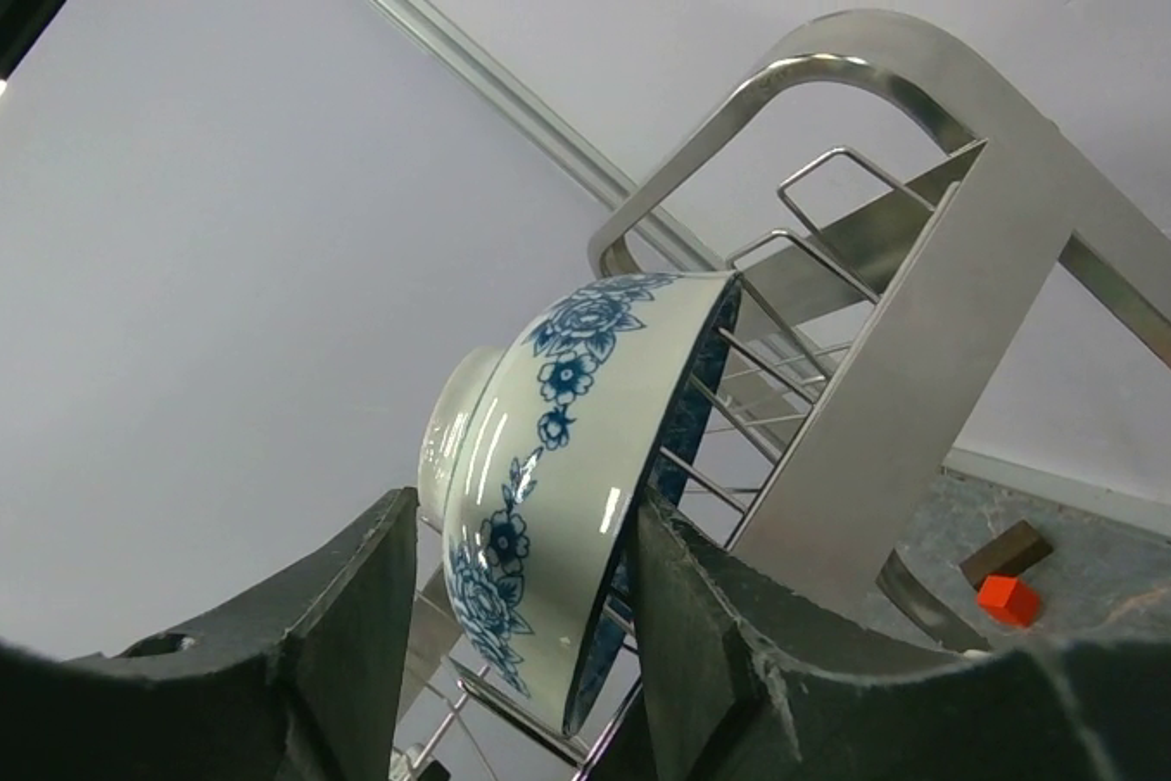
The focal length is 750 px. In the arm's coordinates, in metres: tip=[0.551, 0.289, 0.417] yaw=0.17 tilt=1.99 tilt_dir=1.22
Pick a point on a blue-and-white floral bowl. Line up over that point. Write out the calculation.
Blue-and-white floral bowl: at (565, 406)
Going straight down, the gripper lands at: (520, 500)
Error right in the image ≈ 0.019 m
Error up in the image ≈ 0.000 m
Image right, in the arm's axes = (cos(yaw), sin(yaw)) = (cos(0.17), sin(0.17)) = (0.986, 0.169)
Image up, in the arm's axes = (-sin(yaw), cos(yaw)) = (-0.169, 0.986)
Move = error right × image right + error up × image up = 0.019 × (0.986, 0.169) + 0.000 × (-0.169, 0.986) = (0.019, 0.003) m
Goal = tip + move = (0.551, 0.289) + (0.019, 0.003) = (0.570, 0.292) m
Distance to move = √(0.019² + 0.003²) = 0.019 m
Lined up before moving (within 0.02 m)? 0.019 < 0.02, so yes
